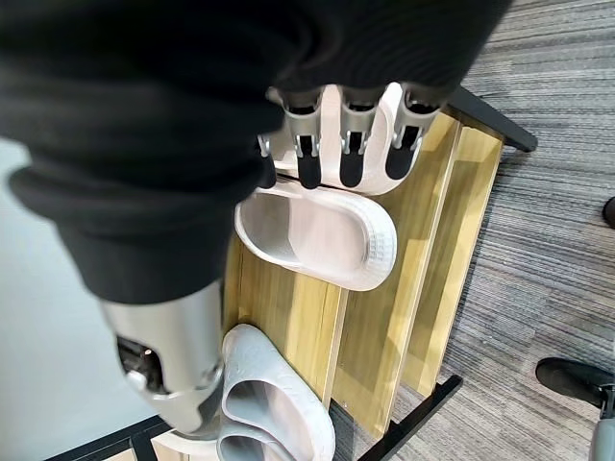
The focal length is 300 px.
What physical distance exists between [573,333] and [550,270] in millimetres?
109

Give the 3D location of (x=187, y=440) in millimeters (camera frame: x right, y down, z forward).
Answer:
(-160, 291, 450)

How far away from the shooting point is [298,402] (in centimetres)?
34.9

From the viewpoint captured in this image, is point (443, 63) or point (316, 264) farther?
point (316, 264)

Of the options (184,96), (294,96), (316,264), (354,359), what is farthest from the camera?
(354,359)

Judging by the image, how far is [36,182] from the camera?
43 mm

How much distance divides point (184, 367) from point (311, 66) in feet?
0.233

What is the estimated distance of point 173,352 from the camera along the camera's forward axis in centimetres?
6.3

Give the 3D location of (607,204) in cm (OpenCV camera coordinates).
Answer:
(47.0, -6.3, 44.6)

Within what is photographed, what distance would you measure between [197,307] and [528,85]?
66.6cm

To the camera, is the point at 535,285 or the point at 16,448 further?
the point at 535,285

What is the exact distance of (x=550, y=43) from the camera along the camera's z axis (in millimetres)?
475

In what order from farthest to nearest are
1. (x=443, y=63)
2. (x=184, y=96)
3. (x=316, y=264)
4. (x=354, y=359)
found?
1. (x=354, y=359)
2. (x=316, y=264)
3. (x=443, y=63)
4. (x=184, y=96)

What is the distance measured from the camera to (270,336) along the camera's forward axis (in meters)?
0.425

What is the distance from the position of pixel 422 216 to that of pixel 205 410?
414mm

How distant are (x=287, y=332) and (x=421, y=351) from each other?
0.372 m

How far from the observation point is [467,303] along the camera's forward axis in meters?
0.613

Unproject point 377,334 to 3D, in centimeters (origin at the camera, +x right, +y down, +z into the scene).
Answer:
(13.4, 14.5, 49.0)

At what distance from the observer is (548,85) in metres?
0.485

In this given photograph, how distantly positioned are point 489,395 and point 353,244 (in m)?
0.558

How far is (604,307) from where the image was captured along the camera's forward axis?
464 millimetres

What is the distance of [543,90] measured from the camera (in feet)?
1.605
